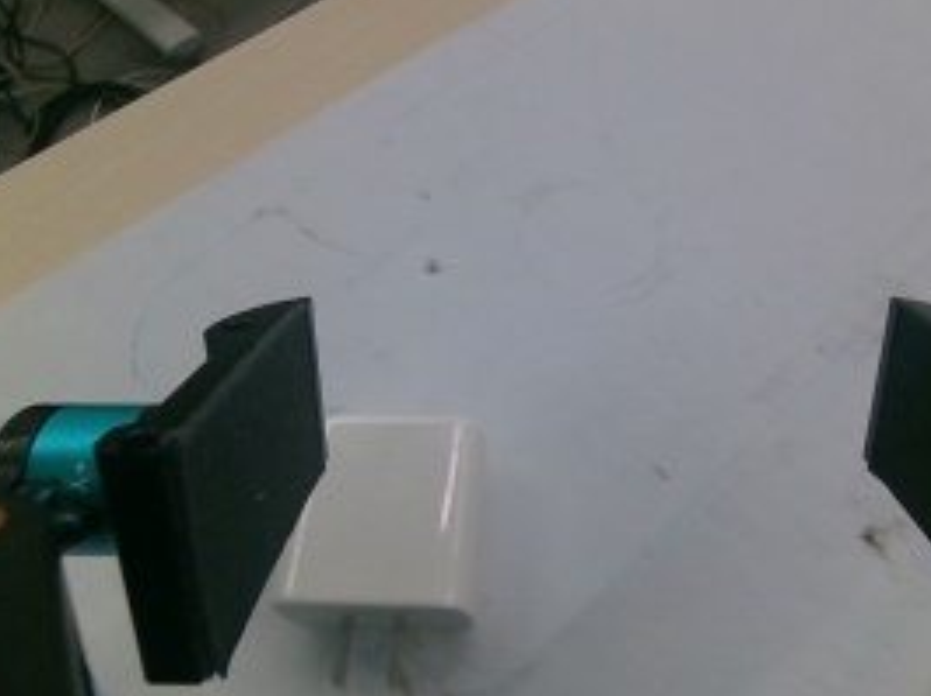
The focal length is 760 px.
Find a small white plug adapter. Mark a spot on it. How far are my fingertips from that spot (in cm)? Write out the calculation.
Where the fingertips would meet: at (593, 386), depth: about 11.4 cm
Small white plug adapter: at (383, 522), depth: about 18.2 cm
Forward = object depth - fingertip depth = 18.2 - 11.4 = 6.8 cm
Right of the fingertips: about -4.5 cm
Down from the fingertips: about 3.7 cm
Total distance = sqrt(forward^2 + right^2 + down^2) = sqrt(6.8^2 + (-4.5)^2 + 3.7^2) = 9.0 cm
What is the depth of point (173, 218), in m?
0.27
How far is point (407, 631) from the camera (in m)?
0.19
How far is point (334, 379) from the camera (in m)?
0.23
